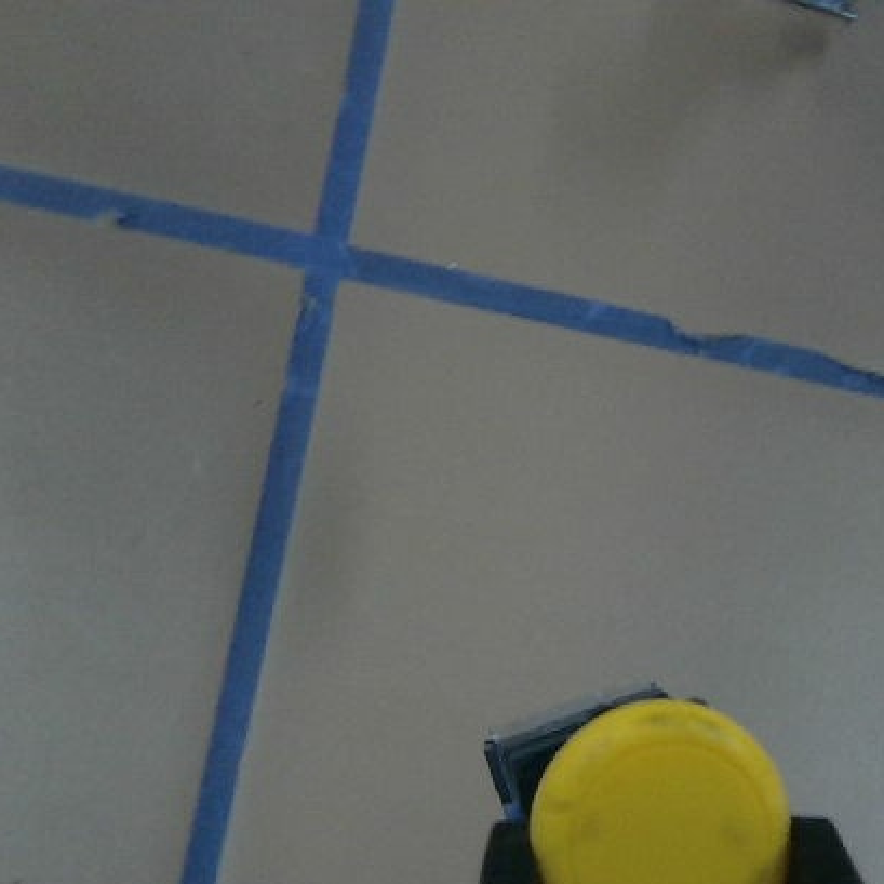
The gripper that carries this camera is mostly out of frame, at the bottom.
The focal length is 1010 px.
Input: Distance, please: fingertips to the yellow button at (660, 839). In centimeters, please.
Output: 1.9 centimeters away.
